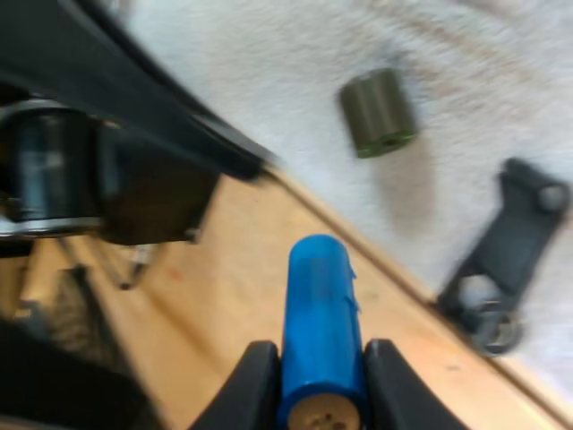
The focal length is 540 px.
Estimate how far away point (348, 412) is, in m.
0.090
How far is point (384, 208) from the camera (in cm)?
35.2
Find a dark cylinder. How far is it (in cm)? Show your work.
Position in the image: (378, 111)
Edges: (365, 75), (391, 151)
Size in pixels = √((391 − 365)² + (151 − 75)²) = 80 px
Real size ≈ 5.0 cm
Distance = focal length × real size / size in pixels = 540 × 5.0 / 80 = 33.8 cm
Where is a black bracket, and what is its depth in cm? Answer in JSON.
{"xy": [506, 261], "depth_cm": 28.7}
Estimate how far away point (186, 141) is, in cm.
11.7
